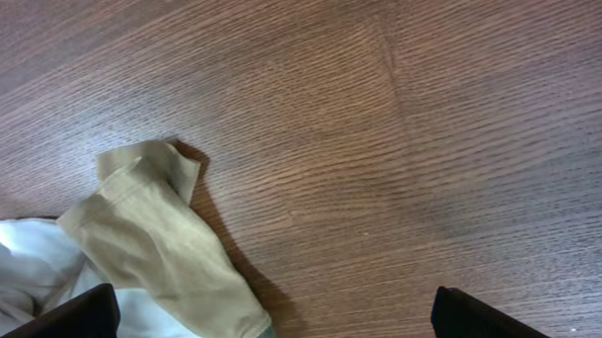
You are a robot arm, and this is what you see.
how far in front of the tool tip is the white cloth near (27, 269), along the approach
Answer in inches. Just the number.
4.9

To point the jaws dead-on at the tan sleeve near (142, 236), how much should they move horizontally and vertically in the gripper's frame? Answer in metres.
left: 0.090; down: 0.047

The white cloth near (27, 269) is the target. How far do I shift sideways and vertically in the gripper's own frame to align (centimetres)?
left: 19.5; down: 9.3

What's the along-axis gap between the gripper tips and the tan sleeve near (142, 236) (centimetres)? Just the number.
10.3

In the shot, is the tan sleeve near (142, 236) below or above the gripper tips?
above

